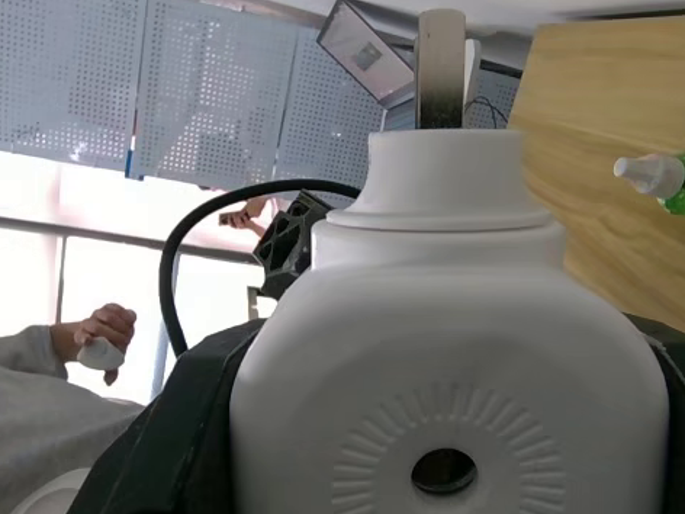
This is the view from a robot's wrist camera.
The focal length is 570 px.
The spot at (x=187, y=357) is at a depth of 8 cm.
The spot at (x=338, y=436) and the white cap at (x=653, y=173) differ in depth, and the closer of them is the spot at (x=338, y=436).
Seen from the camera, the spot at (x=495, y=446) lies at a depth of 7 cm.
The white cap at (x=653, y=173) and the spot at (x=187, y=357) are 36 cm apart.
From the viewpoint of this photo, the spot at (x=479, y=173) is 7 cm away.
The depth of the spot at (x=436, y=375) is 7 cm.
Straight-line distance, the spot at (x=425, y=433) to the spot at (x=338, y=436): 1 cm.
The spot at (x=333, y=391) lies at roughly 7 cm from the camera.
